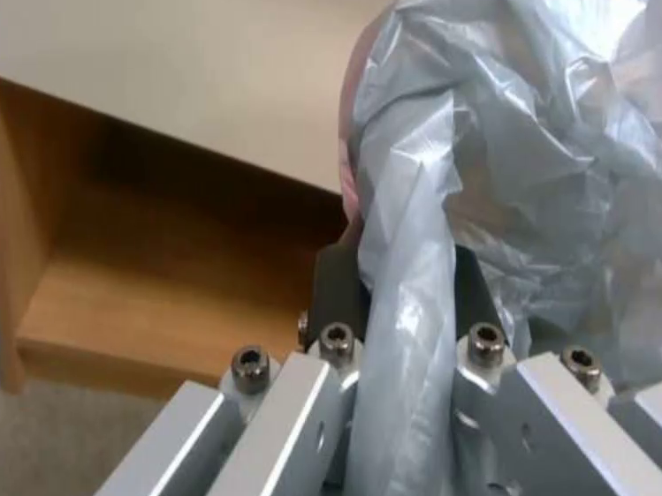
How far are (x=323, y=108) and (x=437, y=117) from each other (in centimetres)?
19.8

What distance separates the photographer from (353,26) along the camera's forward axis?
27.4 centimetres

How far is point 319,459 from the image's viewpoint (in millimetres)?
87

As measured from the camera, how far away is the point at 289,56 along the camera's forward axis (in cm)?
28.3

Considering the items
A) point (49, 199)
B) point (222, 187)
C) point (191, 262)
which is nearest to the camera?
point (49, 199)

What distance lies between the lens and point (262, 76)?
290mm

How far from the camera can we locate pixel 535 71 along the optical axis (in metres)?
0.118

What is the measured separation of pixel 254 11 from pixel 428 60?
18.0cm

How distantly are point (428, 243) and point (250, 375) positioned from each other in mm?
47

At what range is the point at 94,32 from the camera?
0.882 feet

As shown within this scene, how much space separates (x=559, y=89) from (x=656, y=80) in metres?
0.033

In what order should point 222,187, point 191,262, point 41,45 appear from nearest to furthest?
point 41,45
point 191,262
point 222,187

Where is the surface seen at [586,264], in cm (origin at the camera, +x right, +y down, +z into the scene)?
(9.1, 0.4, 14.9)

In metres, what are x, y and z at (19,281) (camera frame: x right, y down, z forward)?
(-0.284, 0.023, 0.400)

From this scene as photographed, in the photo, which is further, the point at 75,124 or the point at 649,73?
the point at 75,124

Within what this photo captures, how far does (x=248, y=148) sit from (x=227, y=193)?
0.319 meters

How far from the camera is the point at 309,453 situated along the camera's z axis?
0.082m

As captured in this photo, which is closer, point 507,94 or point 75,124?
point 507,94

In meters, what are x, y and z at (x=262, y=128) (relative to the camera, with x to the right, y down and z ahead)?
(-0.050, -0.065, 0.312)

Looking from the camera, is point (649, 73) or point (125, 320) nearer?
point (649, 73)

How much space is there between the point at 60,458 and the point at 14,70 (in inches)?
11.36

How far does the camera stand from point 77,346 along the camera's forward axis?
0.426 metres

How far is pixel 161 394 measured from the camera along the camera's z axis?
482mm
